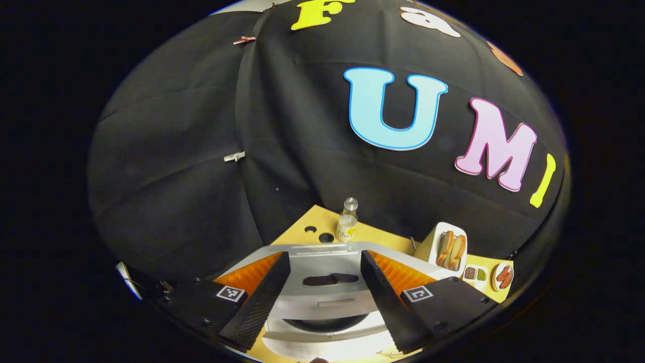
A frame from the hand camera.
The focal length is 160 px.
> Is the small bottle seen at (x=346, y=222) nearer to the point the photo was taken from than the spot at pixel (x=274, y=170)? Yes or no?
Yes
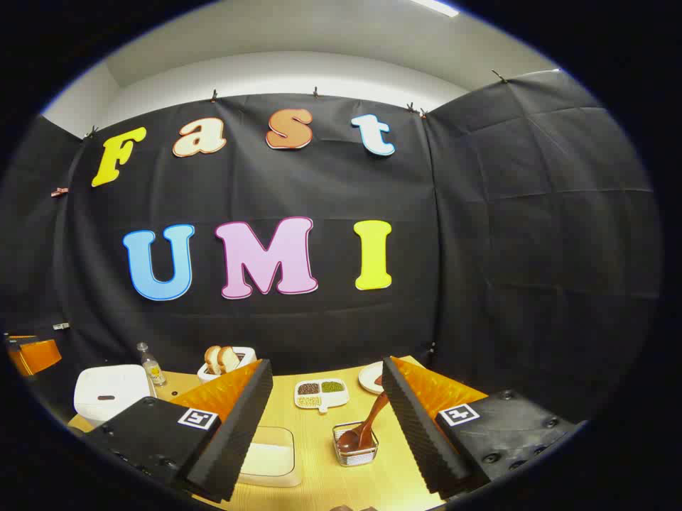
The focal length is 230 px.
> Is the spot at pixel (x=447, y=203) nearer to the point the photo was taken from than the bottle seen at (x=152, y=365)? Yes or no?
No
